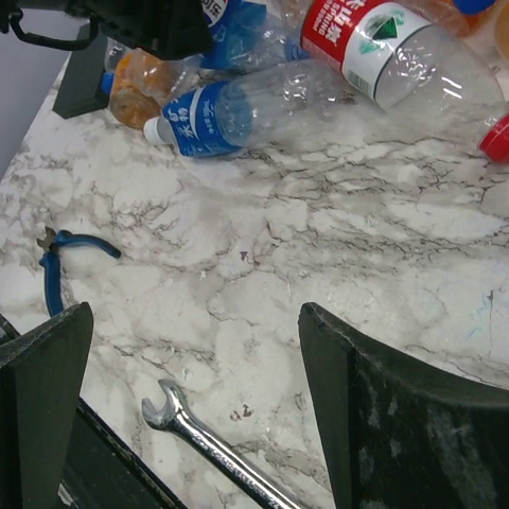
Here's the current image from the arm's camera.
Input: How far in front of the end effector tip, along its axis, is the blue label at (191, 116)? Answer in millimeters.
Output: The blue label at (191, 116): 283mm.
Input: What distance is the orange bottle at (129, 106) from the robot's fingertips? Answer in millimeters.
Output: That's about 393mm.
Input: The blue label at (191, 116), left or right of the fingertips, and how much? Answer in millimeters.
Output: 11mm left.
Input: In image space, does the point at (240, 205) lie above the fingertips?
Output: Yes.
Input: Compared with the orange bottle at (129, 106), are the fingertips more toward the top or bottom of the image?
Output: The fingertips are nearer the bottom of the image than the orange bottle at (129, 106).
